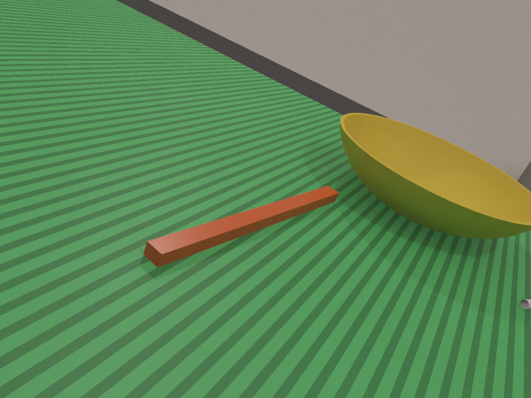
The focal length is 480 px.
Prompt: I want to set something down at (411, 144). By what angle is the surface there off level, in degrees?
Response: 54

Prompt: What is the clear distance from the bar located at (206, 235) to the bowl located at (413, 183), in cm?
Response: 2.3

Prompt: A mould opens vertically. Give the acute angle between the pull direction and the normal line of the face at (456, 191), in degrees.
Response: 34

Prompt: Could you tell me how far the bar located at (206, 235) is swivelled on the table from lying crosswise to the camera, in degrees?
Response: 51

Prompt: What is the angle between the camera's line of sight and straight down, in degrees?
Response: 64

